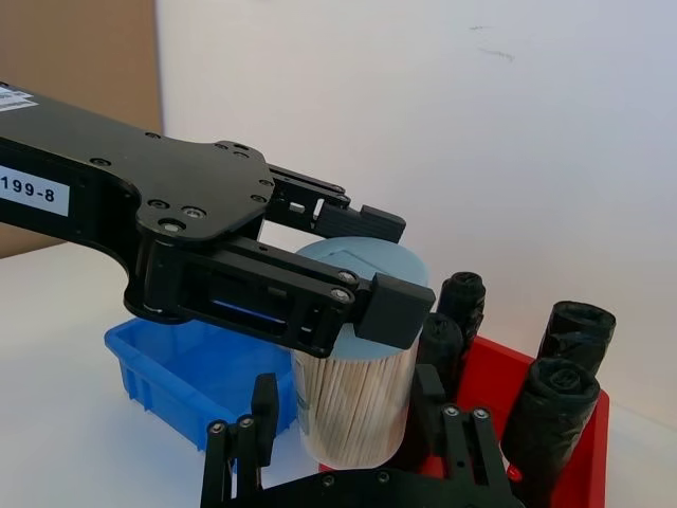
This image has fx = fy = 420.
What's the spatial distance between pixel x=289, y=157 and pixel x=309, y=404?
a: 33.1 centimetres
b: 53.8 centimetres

b

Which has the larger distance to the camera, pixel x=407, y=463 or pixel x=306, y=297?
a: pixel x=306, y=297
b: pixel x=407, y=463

b

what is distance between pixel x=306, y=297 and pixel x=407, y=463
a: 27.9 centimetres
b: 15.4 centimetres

a

